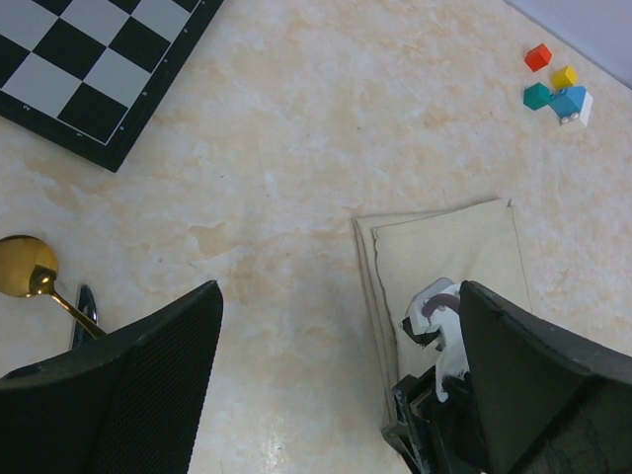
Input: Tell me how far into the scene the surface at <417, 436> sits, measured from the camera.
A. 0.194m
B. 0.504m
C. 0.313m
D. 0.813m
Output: C
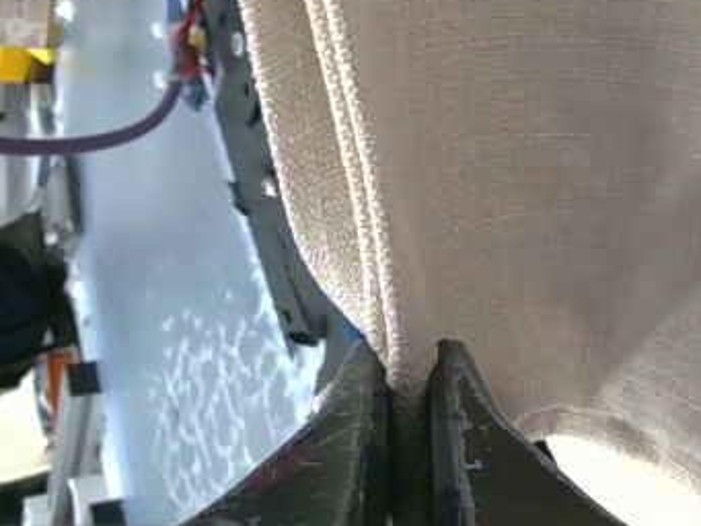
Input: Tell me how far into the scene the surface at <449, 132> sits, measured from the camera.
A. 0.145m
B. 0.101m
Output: A
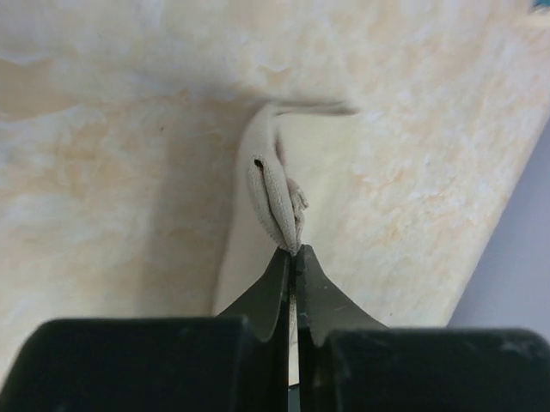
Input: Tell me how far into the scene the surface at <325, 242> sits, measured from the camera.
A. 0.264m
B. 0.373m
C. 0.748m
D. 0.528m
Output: B
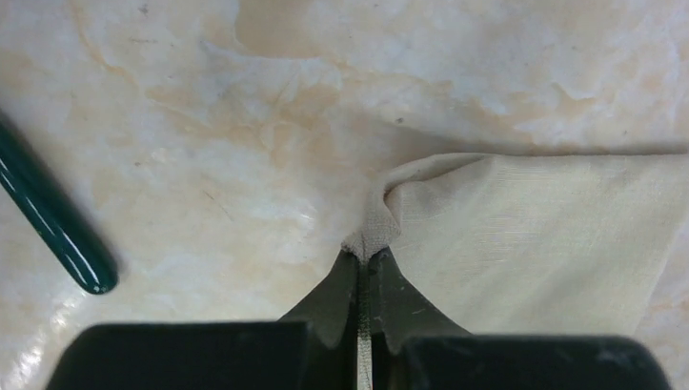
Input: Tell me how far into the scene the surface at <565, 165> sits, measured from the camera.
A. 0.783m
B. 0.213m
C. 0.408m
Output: B
